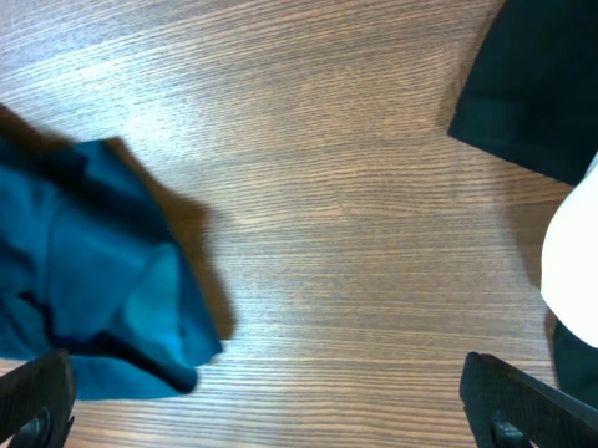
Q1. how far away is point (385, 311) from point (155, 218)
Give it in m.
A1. 0.193 m.

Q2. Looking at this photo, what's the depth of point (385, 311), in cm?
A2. 30.7 cm.

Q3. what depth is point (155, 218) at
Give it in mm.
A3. 317 mm.

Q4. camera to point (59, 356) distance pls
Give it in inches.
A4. 3.3 in.

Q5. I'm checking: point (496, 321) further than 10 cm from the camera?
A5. Yes.

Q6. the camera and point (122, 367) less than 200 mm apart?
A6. No.

